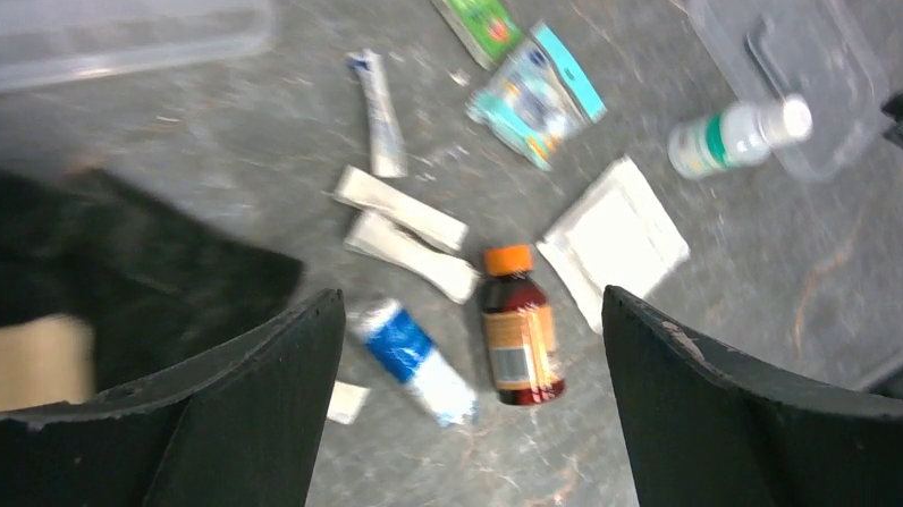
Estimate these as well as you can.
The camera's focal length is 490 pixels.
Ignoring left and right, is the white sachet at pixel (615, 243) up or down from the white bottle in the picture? down
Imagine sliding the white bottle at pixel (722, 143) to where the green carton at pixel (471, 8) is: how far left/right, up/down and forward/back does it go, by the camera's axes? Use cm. 18.6 centimeters to the left / 8.7 centimeters up / 2.9 centimeters back
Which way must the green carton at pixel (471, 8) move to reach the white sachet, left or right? right
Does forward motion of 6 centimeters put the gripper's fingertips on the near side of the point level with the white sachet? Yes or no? yes
